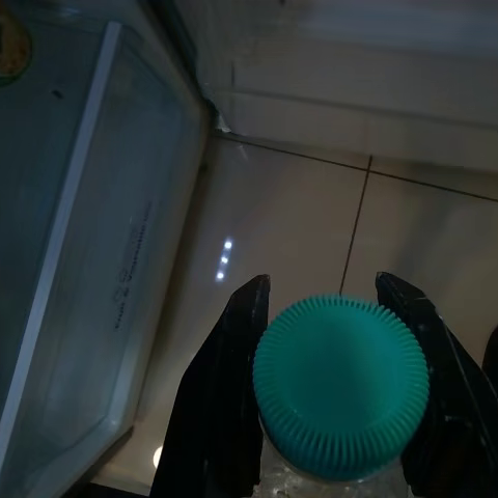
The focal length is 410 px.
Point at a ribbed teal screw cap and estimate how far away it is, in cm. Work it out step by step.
Position in the image: (342, 379)
Edges: (254, 388), (427, 388)
Size in the image = 427 - 254 = 173 px
True size ≈ 2.9 cm
Depth = focal length * true size / size in the image = 410 * 2.9 / 173 = 6.9 cm
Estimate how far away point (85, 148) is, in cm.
32.2
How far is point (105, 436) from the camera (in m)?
0.518
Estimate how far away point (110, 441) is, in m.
0.527
